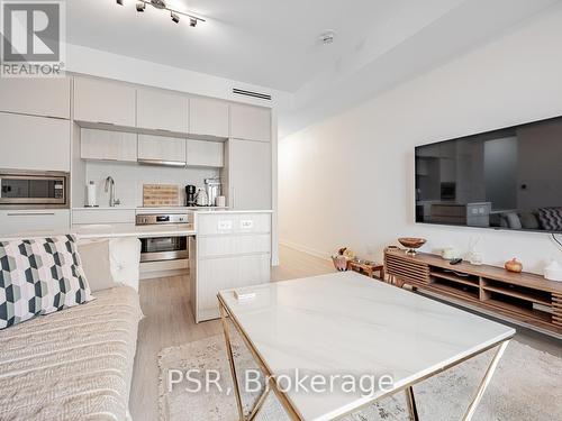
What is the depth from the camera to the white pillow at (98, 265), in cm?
158.1
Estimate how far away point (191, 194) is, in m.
3.896
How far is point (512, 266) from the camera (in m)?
2.027
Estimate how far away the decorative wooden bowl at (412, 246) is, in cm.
272.5
